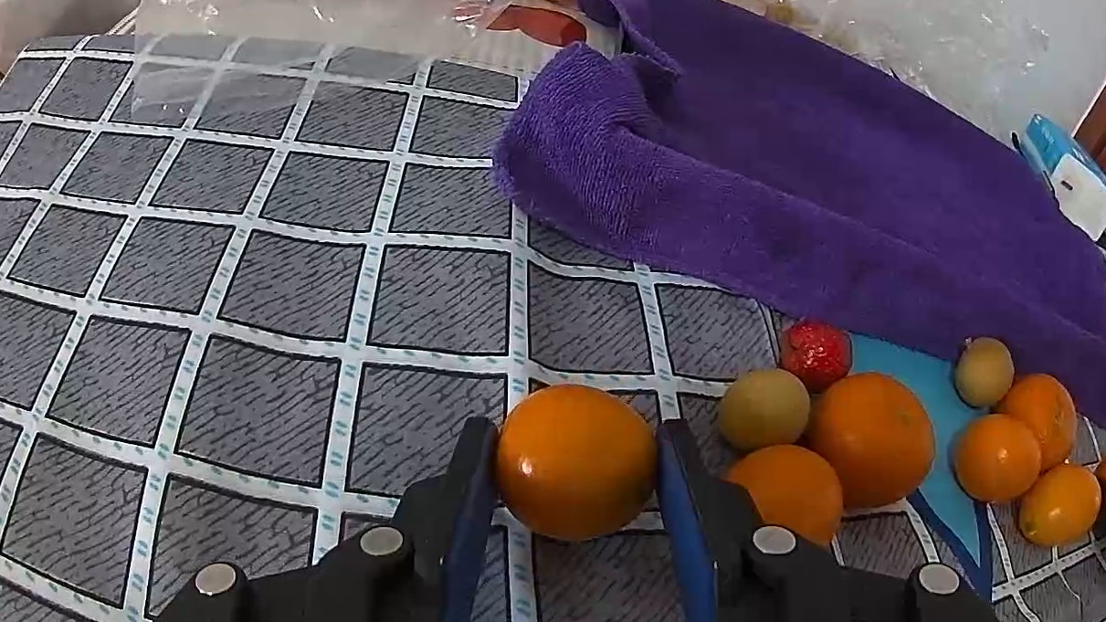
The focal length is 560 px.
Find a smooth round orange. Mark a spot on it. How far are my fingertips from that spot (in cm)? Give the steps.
Where the fingertips would meet: pixel (573, 438), depth ≈ 13.1 cm
Smooth round orange: pixel (576, 455), depth ≈ 10.2 cm
Forward = object depth − fingertip depth = 10.2 − 13.1 = -2.9 cm
Right of the fingertips ≈ 0.1 cm
Down from the fingertips ≈ -0.4 cm
Distance = √(forward² + right² + down²) = √((-2.9)² + 0.1² + (-0.4)²) = 2.9 cm
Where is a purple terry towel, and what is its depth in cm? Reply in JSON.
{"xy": [733, 153], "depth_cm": 23.8}
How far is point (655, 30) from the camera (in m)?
0.288
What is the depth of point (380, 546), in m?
0.073
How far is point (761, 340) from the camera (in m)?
0.172
